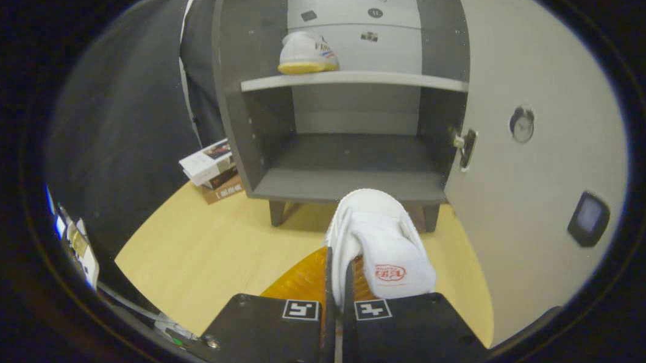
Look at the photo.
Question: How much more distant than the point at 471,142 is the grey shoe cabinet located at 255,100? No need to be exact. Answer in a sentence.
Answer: The grey shoe cabinet located at 255,100 sits 0.11m further back.

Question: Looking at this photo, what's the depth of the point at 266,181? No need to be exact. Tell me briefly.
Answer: Roughly 0.36m.

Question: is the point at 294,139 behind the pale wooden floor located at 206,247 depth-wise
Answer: Yes.

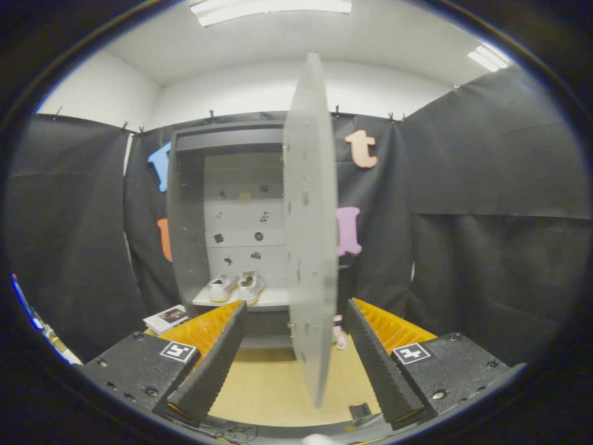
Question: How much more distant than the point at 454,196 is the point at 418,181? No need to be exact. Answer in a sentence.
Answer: The point at 418,181 sits 0.25m further back.

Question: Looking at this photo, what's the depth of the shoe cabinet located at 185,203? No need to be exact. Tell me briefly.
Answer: Roughly 0.61m.

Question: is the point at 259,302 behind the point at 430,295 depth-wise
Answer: No.

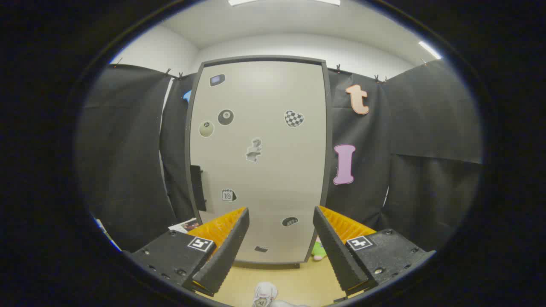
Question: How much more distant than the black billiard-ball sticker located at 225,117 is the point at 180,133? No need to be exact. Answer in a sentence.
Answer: The point at 180,133 sits 0.63m further back.

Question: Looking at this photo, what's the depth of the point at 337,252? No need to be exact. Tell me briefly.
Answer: Roughly 0.07m.

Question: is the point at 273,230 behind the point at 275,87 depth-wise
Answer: Yes.

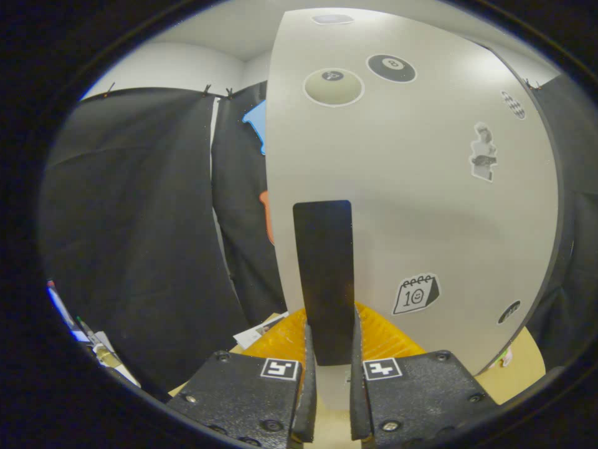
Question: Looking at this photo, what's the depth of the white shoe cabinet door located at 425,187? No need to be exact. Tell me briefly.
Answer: Roughly 0.14m.

